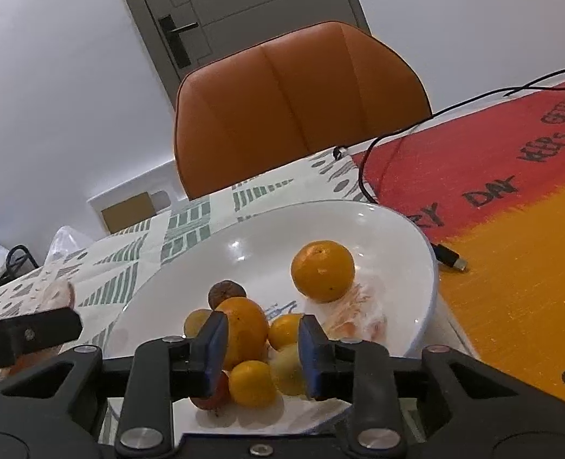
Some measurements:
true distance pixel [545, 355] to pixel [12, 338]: 24.0 cm
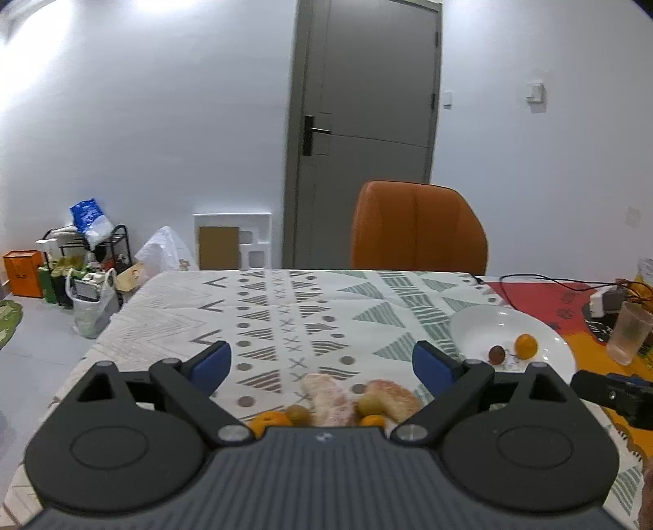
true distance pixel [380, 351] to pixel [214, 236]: 147.2 cm
